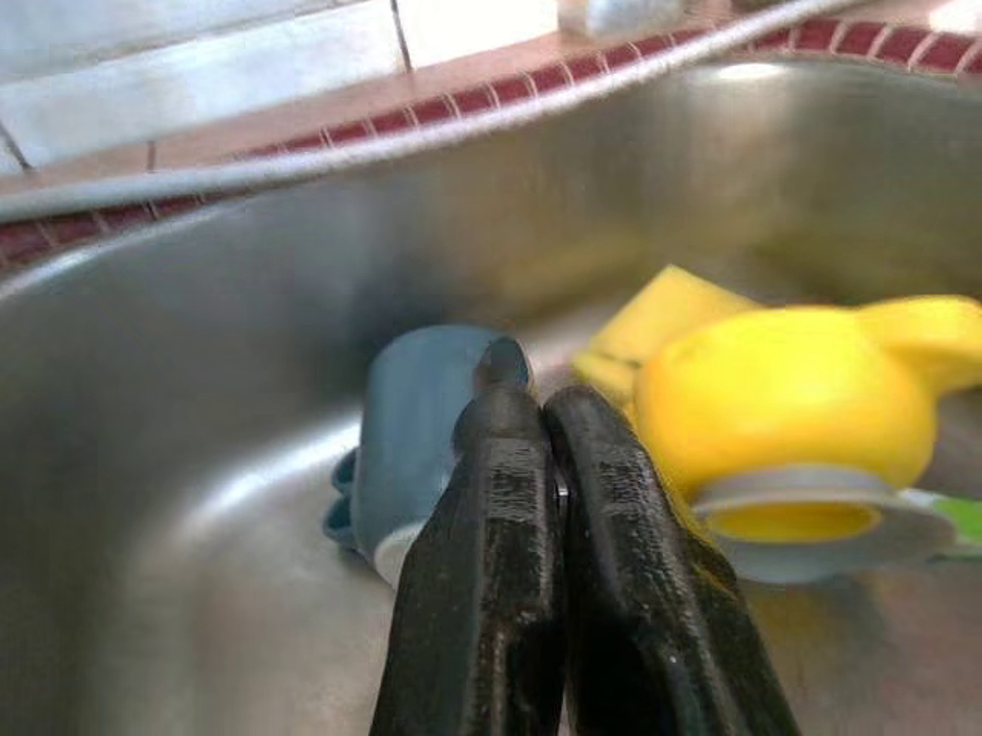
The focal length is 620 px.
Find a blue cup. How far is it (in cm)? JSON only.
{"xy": [390, 482], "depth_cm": 23.0}
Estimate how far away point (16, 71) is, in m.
0.263
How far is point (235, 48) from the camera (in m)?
0.289
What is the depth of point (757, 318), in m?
0.206
